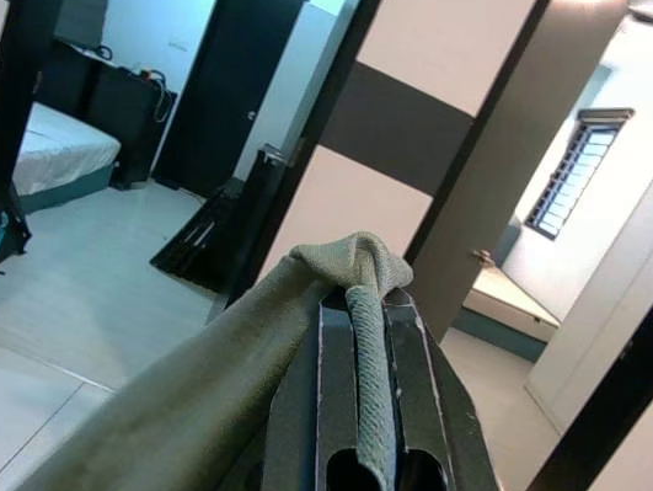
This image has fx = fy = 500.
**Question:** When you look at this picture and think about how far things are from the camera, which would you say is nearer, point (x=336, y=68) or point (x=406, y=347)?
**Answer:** point (x=406, y=347)

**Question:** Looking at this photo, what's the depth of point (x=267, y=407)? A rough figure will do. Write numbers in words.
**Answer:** four inches

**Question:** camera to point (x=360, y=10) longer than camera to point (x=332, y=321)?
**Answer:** yes

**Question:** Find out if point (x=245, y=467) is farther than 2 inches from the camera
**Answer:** yes

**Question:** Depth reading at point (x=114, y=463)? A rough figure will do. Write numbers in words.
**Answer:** four inches

